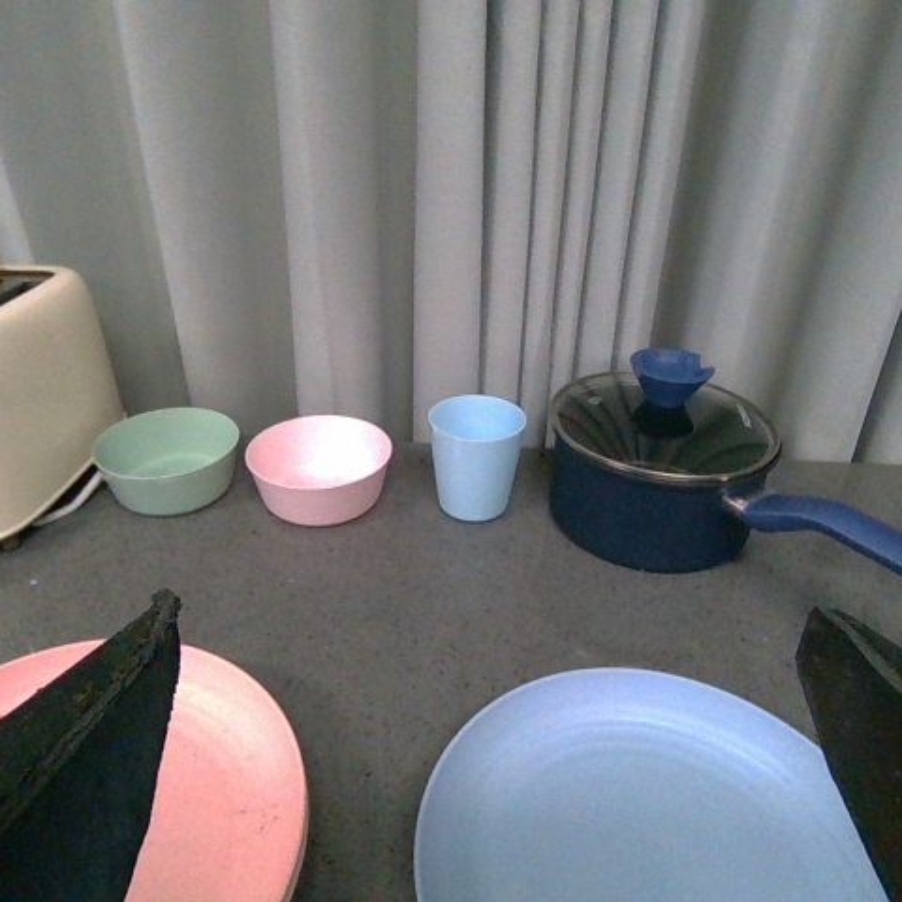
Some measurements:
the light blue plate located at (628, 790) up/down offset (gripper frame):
Down: 271mm.
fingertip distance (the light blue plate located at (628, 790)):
336mm.
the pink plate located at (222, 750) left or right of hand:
Left.
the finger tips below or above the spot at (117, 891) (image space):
Above.
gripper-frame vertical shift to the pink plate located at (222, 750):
Down: 258mm.
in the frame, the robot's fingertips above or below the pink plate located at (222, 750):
Above.
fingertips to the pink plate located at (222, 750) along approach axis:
186mm.
